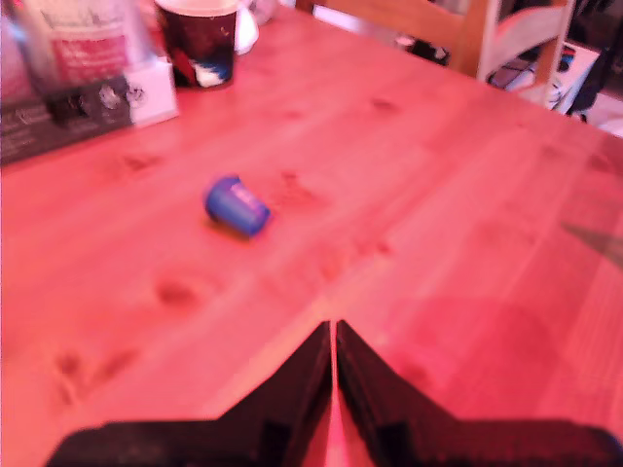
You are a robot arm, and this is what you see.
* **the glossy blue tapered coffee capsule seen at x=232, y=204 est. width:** 3.0 centimetres
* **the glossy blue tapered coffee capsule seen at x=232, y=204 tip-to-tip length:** 4.4 centimetres
